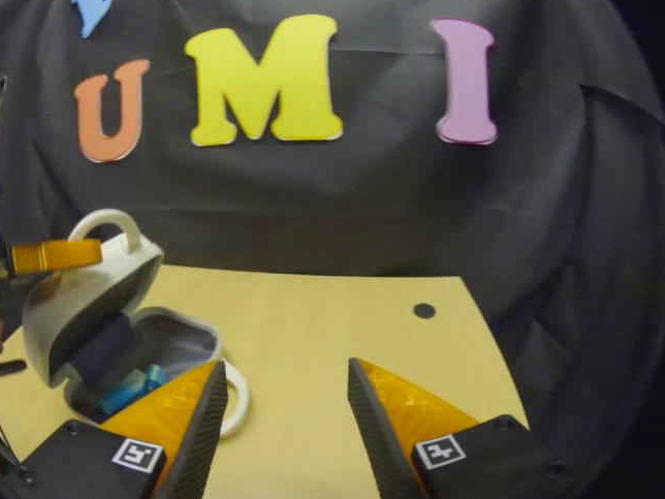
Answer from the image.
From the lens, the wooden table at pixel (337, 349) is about 60.0 centimeters away.
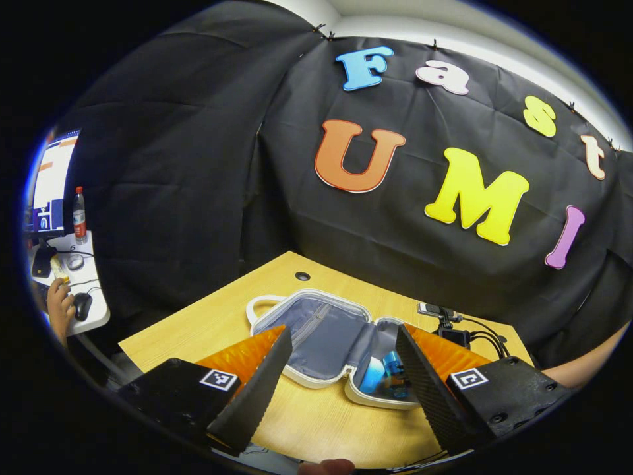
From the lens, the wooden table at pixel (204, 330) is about 33.5 centimeters away.
